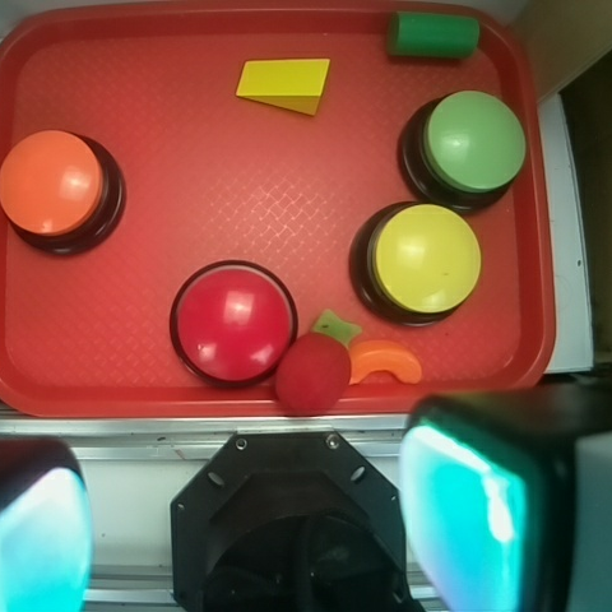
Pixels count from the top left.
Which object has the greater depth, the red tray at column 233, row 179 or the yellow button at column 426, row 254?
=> The red tray
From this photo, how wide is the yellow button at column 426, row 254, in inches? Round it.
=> Roughly 3 in
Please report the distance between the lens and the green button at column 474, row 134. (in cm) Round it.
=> Roughly 27 cm
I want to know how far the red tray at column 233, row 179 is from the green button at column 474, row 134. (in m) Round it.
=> Roughly 0.17 m
